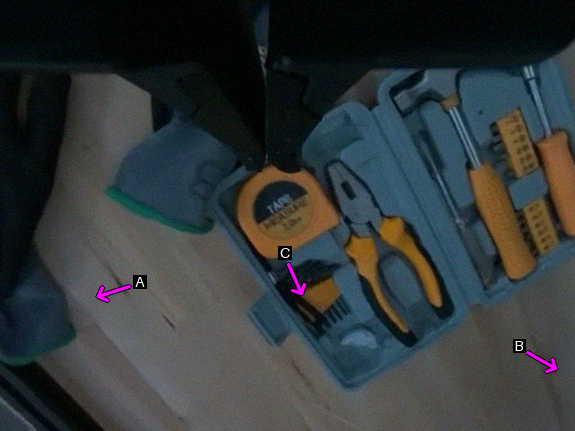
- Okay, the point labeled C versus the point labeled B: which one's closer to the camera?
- The point labeled C
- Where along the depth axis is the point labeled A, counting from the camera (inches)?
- 11 inches
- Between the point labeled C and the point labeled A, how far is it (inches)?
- 6 inches
